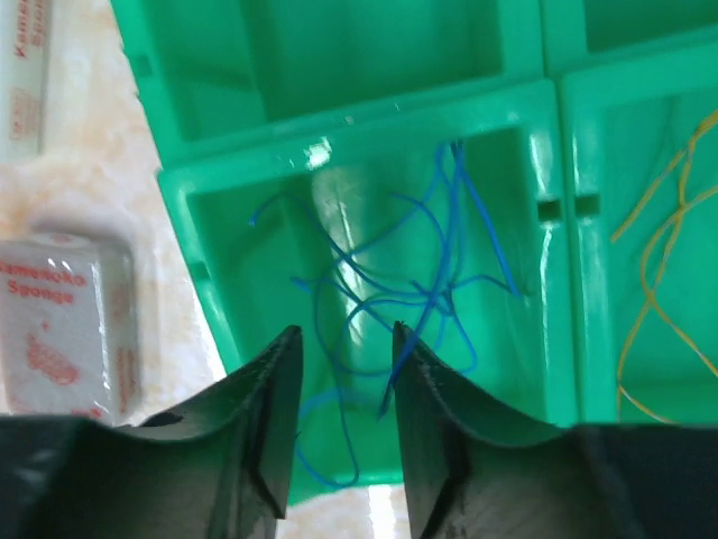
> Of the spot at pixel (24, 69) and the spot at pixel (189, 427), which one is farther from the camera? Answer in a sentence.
As for the spot at pixel (189, 427) and the spot at pixel (24, 69), the farther away is the spot at pixel (24, 69).
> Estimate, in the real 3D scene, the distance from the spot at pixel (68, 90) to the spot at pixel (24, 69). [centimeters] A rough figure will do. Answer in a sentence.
The actual distance between the spot at pixel (68, 90) and the spot at pixel (24, 69) is close to 2 centimeters.
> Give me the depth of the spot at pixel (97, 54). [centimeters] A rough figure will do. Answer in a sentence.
In this image, the depth of the spot at pixel (97, 54) is roughly 21 centimeters.
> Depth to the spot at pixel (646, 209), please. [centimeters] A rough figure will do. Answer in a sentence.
The spot at pixel (646, 209) is at a depth of 19 centimeters.
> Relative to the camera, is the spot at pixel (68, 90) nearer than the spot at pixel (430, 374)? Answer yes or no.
no
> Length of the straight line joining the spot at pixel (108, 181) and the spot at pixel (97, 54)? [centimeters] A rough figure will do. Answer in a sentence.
In the real scene, the spot at pixel (108, 181) and the spot at pixel (97, 54) are separated by 6 centimeters, point to point.
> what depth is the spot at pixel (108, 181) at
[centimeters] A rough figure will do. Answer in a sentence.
The estimated depth of the spot at pixel (108, 181) from the camera is 23 centimeters.
